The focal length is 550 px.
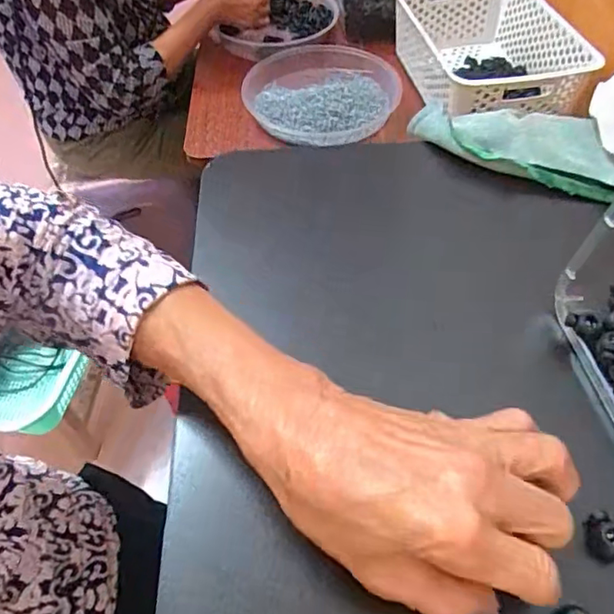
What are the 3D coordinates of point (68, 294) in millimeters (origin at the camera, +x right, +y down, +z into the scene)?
(-131, -8, 303)

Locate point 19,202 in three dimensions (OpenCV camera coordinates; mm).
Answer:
(-162, -59, 307)

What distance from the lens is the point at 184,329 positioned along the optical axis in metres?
0.282

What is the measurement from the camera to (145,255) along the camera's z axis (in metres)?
0.307

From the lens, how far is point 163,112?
101.8cm

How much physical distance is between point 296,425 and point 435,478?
60 mm

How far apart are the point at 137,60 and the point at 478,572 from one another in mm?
860

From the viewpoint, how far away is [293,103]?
825 mm

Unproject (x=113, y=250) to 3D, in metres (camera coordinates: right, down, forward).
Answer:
(-0.109, -0.032, 0.307)

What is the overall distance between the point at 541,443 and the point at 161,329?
0.602 feet

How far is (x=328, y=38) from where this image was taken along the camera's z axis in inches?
36.62

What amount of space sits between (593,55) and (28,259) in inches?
29.02

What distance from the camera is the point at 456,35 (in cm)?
95.0

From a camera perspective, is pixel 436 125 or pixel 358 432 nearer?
pixel 358 432

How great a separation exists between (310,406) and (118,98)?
77.9 centimetres

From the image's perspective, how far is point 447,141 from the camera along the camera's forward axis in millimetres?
437

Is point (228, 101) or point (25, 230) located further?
point (228, 101)

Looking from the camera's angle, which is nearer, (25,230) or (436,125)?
(25,230)

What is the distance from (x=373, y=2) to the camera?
94.9cm

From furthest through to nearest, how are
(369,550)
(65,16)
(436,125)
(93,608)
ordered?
(65,16), (436,125), (93,608), (369,550)

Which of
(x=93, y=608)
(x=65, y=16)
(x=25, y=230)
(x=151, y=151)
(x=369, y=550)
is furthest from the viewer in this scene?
(x=151, y=151)

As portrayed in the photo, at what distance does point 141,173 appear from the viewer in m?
1.127

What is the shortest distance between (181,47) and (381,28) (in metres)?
0.424
